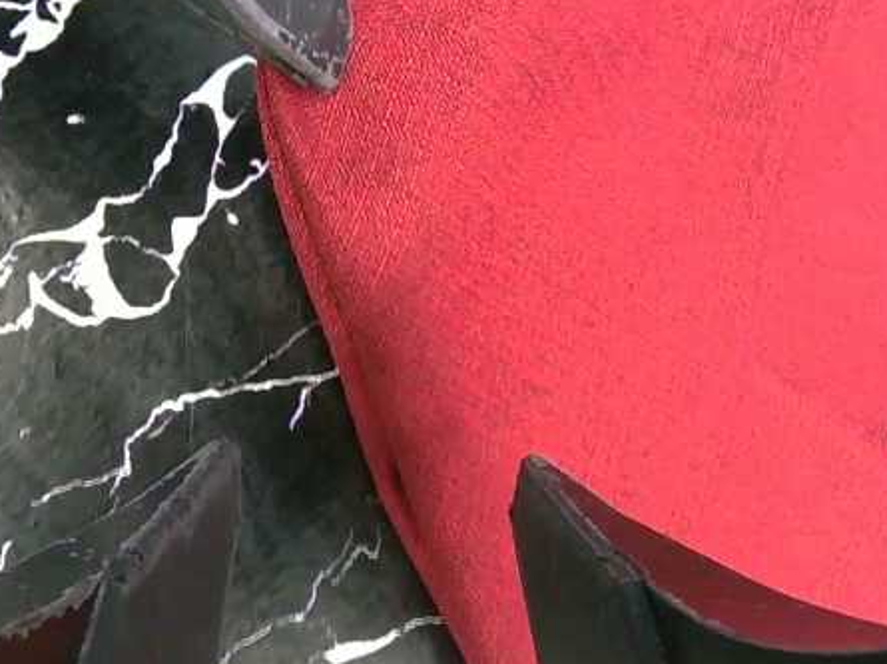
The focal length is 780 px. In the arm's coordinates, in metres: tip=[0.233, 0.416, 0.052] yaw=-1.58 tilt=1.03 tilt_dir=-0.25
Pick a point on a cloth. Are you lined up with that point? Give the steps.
Cloth: pixel (644, 192)
Spot straight below the gripper: (309, 470)
Error right in the image ≈ 0.092 m
Error up in the image ≈ 0.076 m
Image right, in the arm's axes = (cos(yaw), sin(yaw)) = (cos(-1.58), sin(-1.58)) = (-0.009, -1.000)
Image up, in the arm's axes = (-sin(yaw), cos(yaw)) = (1.000, -0.009)
Move = error right × image right + error up × image up = 0.092 × (-0.009, -1.000) + 0.076 × (1.000, -0.009) = (0.075, -0.093) m
Target = tip + move = (0.233, 0.416) + (0.075, -0.093) = (0.308, 0.323) m
Length of the move = √(0.075² + (-0.093)²) = 0.119 m
Lined up (within 0.02 m)? 0.119 ≥ 0.02, so no
